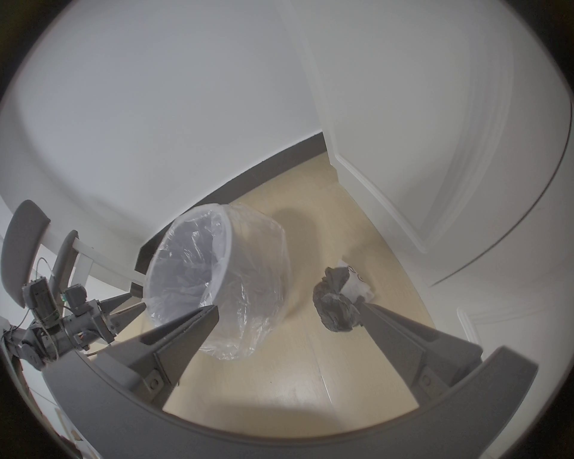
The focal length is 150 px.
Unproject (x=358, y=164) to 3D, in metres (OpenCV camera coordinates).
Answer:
(0.138, -0.127, 0.272)

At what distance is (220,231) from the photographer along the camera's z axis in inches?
8.71

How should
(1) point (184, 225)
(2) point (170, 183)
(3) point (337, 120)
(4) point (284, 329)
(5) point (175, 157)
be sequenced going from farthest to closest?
(2) point (170, 183), (5) point (175, 157), (4) point (284, 329), (1) point (184, 225), (3) point (337, 120)

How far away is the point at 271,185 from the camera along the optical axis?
0.63 metres

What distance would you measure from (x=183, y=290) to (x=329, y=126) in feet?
1.51

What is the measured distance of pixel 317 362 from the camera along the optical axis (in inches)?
10.63

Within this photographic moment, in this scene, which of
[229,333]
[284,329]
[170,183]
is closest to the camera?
[229,333]

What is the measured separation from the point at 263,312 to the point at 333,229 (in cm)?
29.3

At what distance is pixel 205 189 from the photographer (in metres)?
0.60

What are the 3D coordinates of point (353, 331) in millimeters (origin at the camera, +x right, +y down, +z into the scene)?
(140, 216, 279)

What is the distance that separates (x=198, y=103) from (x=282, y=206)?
0.44m

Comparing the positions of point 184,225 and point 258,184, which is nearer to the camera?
point 184,225

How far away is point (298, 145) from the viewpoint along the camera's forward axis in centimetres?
56.1

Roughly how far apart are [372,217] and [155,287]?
0.51 meters

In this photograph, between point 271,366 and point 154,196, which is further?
point 154,196

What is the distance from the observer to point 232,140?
0.48 meters

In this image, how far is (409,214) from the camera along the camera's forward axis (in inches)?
7.47

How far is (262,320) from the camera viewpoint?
0.20m

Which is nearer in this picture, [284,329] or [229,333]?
[229,333]

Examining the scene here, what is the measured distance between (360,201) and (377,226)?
82 mm

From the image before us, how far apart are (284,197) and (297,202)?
6.3 cm

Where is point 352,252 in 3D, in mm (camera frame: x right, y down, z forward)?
(162, 56, 370)

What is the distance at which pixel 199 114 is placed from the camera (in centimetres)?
38.0
